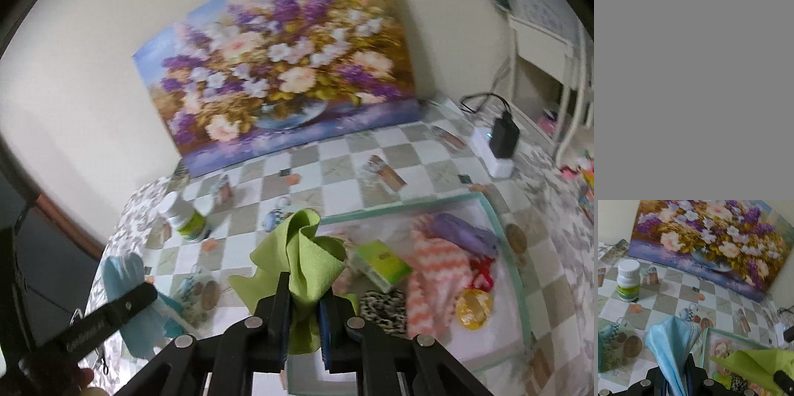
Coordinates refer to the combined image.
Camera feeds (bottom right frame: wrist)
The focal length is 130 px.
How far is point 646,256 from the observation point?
0.46 meters

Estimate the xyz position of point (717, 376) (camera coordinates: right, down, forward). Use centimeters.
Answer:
(5.3, 16.4, 24.7)

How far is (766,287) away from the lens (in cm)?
53.2

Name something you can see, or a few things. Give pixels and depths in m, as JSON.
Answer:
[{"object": "white-capped bottle", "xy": [628, 280], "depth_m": 0.270}, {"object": "big flower painting", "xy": [710, 232], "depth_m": 0.426}, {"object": "worktop", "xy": [666, 295], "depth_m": 0.382}, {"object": "light blue face mask", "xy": [673, 347], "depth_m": 0.088}]

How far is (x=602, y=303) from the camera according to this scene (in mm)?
282

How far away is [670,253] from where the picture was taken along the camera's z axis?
1.514 feet

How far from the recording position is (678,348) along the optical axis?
0.09 metres

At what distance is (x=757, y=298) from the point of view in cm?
56.3

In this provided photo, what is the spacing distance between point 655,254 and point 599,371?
0.41m

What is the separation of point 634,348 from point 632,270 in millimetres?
167

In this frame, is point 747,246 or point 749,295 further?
point 749,295

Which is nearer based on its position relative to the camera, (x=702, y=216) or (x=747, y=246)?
(x=702, y=216)

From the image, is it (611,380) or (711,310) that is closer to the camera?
(611,380)

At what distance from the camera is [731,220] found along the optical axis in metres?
0.40

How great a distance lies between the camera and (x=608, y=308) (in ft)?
0.92

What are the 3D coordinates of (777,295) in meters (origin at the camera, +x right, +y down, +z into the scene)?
(0.457, -0.034, 0.648)

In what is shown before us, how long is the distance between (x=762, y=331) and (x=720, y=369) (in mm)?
266

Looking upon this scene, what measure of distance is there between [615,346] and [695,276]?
372 millimetres
